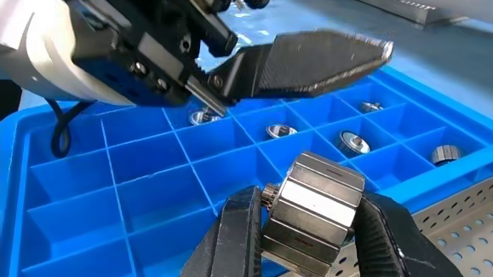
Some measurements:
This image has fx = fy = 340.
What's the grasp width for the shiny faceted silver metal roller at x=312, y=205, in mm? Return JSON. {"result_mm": 29}
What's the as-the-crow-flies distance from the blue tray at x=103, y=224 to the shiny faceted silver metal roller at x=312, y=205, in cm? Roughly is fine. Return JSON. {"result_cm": 20}
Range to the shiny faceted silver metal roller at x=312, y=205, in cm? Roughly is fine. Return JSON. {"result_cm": 9}
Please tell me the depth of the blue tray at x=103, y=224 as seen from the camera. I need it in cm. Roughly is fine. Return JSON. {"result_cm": 24}
